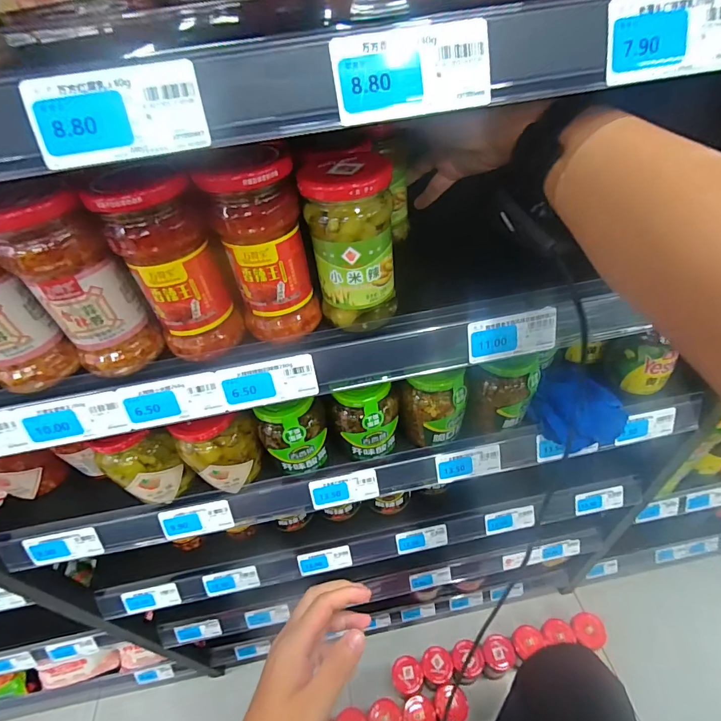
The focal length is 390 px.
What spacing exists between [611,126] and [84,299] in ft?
1.148

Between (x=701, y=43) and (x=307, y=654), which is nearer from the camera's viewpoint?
(x=701, y=43)

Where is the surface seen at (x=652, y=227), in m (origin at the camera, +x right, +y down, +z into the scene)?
(0.147, -0.067, 0.197)

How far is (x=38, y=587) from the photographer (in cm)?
54.9

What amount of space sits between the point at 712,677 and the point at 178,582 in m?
0.999

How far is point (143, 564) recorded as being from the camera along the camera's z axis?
2.012 ft

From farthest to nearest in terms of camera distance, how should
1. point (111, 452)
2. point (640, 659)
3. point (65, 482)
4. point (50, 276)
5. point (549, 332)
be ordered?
point (640, 659) > point (65, 482) > point (111, 452) > point (549, 332) > point (50, 276)

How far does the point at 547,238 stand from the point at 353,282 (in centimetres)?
14.6

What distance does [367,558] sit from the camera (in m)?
0.626

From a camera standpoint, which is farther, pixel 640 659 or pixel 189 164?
pixel 640 659

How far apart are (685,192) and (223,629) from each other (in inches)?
35.70

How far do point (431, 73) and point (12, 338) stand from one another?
1.084ft

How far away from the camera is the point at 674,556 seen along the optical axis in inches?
36.71

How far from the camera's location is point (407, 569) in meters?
0.753

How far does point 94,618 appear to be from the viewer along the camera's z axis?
0.604m

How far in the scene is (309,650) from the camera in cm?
30.9

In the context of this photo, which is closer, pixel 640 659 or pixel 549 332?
pixel 549 332

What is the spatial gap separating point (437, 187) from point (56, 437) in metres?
0.409

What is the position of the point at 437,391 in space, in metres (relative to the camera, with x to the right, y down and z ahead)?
(0.082, 0.032, 0.413)

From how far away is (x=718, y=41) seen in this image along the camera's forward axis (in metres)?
0.211

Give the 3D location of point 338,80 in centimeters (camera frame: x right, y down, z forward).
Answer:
(-1.1, -14.1, 20.0)

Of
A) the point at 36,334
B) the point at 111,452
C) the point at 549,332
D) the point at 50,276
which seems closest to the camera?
the point at 50,276

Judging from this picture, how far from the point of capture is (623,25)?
0.670ft
